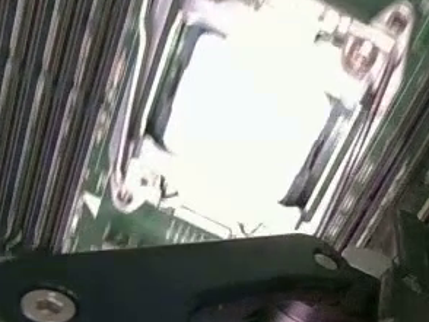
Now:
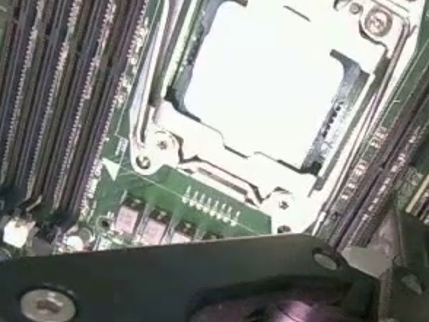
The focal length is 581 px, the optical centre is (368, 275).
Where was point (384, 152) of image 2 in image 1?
[372, 185]
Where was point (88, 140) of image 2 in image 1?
[67, 176]
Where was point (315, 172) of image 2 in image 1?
[302, 205]
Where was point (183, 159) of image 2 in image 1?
[164, 195]
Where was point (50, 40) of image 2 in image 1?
[24, 75]
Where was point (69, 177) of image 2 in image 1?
[49, 213]
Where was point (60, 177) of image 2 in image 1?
[40, 213]
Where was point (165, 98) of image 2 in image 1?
[145, 133]
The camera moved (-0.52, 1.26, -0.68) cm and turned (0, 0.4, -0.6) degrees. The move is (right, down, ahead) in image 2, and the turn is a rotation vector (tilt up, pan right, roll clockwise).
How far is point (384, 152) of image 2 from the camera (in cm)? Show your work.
Same point in image 1: (372, 185)
Lens distortion: small
Without the rotation = (372, 185) rotated by (0, -0.4, 0.6) degrees = (369, 185)
Disparity in y = 185 - 152 = 33 px
Pixels from centre = 185 - 275 = -90 px
Depth = (focal length * move down - pixels from centre * move ahead) / disparity = (581 * 1.26 - (-90) * (-0.68)) / 33 = (732.06 - 61.2) / 33 = 670.86 / 33 = 20.3 cm
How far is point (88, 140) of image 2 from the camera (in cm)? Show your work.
Same point in image 1: (67, 176)
Lens distortion: small
Without the rotation = (67, 176) rotated by (0, -0.4, 0.6) degrees = (63, 172)
Disparity in y = 172 - 140 = 32 px
Pixels from centre = 172 - 275 = -103 px
Depth = (focal length * move down - pixels from centre * move ahead) / disparity = (581 * 1.26 - (-103) * (-0.68)) / 32 = (732.06 - 70.04) / 32 = 662.02 / 32 = 20.7 cm
